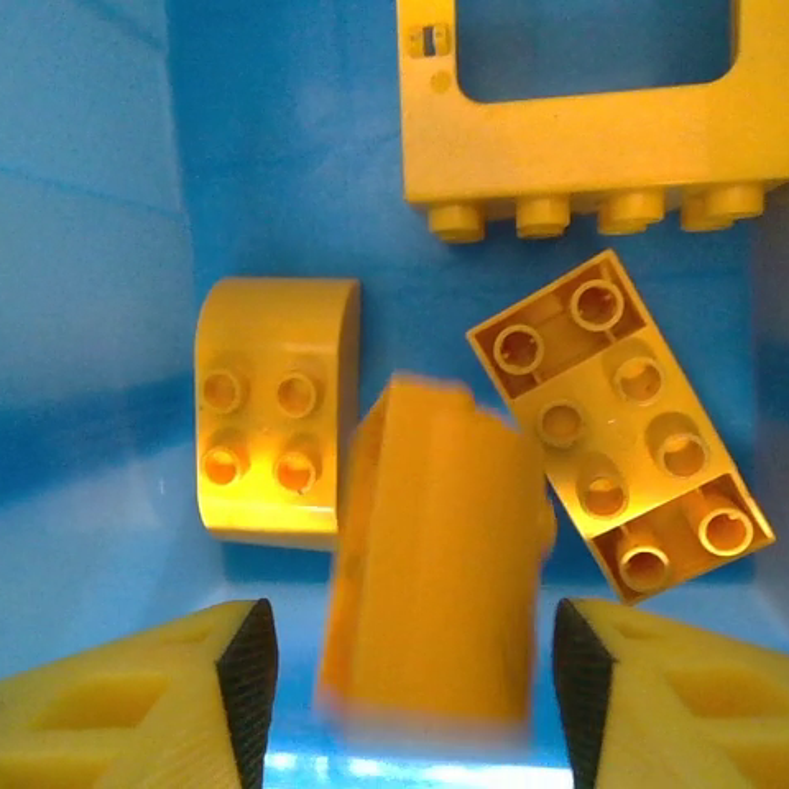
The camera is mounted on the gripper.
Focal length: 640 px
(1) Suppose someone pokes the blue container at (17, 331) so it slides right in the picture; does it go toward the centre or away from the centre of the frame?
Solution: Toward the centre
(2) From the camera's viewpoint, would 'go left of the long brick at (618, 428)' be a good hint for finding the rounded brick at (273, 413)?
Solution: Yes
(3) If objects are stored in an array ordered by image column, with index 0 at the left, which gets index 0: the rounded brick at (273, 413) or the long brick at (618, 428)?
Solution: The rounded brick
